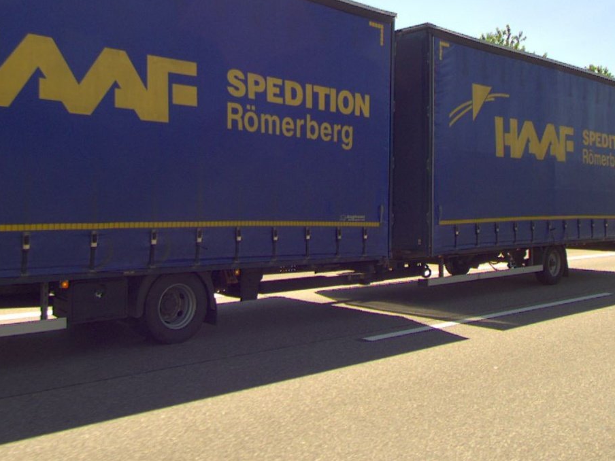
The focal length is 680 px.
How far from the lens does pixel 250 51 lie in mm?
7416

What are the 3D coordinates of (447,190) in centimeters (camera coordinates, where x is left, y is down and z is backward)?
(-204, -58, -1002)

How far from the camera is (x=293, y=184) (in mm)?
7912

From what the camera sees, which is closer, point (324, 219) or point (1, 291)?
point (1, 291)

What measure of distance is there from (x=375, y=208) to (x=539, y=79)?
4.86 meters

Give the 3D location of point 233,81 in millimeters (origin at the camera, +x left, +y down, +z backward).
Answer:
(807, -1566, -7267)

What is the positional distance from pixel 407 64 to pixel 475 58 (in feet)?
5.91

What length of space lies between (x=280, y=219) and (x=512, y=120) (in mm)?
5380

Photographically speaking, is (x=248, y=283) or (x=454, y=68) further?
(x=454, y=68)

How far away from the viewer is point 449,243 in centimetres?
1014

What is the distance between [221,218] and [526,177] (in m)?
6.53

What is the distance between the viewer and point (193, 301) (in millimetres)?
7447

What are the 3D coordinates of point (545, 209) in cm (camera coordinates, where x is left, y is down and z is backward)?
(-418, -36, -1210)

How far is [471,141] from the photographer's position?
1049cm

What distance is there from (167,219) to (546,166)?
7.87 metres

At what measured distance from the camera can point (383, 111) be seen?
8991 millimetres

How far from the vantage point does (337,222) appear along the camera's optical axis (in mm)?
8469

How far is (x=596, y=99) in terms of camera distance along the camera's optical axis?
44.1ft

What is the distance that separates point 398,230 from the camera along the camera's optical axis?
9313mm

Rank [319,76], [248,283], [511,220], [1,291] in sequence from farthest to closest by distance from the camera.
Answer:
[511,220], [248,283], [319,76], [1,291]

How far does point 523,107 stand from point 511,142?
722 millimetres

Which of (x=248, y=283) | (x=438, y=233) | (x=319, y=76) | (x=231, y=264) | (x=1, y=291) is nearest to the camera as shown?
(x=1, y=291)

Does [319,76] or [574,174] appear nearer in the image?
[319,76]
